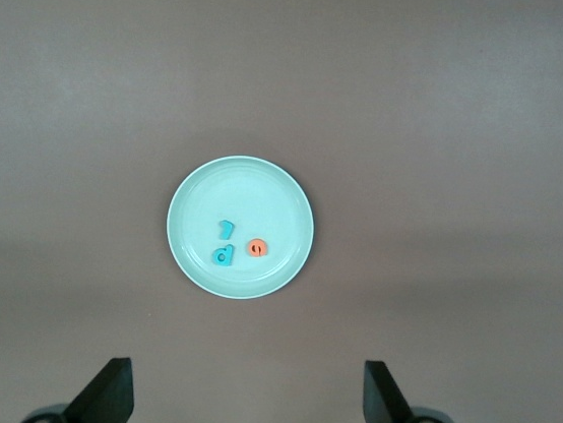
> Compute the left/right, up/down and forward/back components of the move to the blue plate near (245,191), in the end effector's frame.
Left 3.0 cm, up 6.3 cm and forward 38.8 cm.
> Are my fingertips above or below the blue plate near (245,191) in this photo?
Below.
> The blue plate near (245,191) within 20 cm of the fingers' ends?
No.
